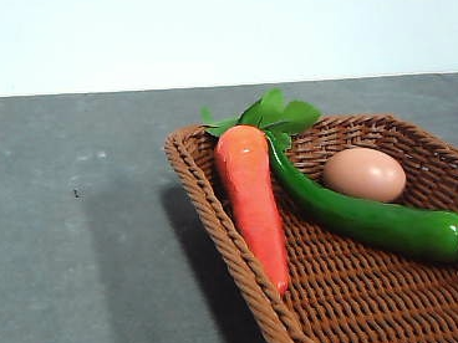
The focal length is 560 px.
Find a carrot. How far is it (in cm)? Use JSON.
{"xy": [242, 152], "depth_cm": 38.3}
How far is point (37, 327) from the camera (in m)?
0.328
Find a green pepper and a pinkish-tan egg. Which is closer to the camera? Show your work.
Green pepper: pixel (432, 235), depth: about 34.1 cm
Pinkish-tan egg: pixel (366, 173), depth: about 40.6 cm
Compare the depths: 34.1 < 40.6
Answer: green pepper
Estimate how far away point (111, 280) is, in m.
0.369
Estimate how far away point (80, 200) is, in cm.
46.6
